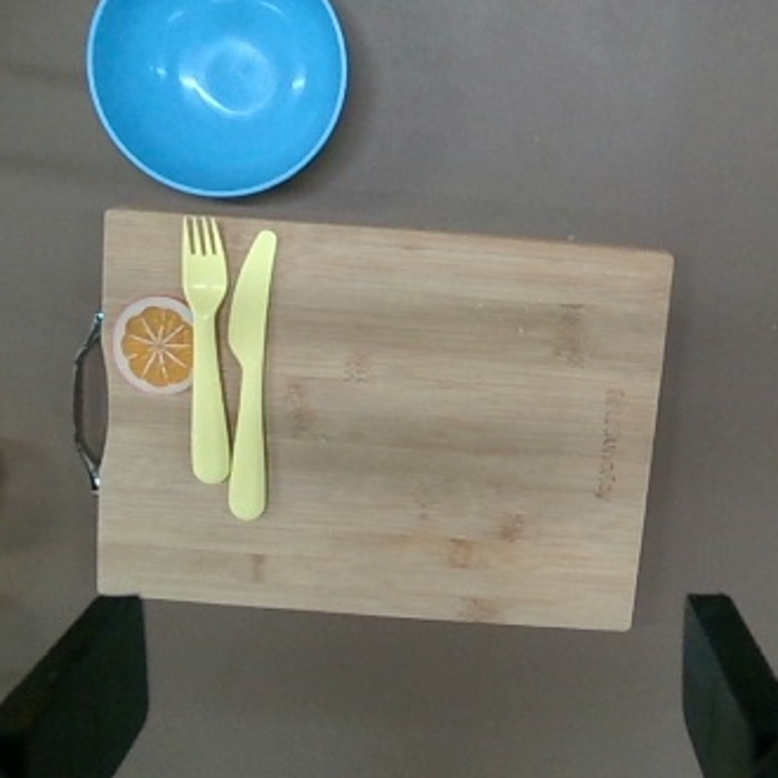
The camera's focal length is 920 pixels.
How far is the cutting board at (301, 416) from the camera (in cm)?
54.7
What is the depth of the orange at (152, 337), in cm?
54.8
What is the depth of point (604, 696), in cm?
58.4
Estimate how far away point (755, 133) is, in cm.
53.7
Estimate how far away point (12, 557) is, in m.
0.563
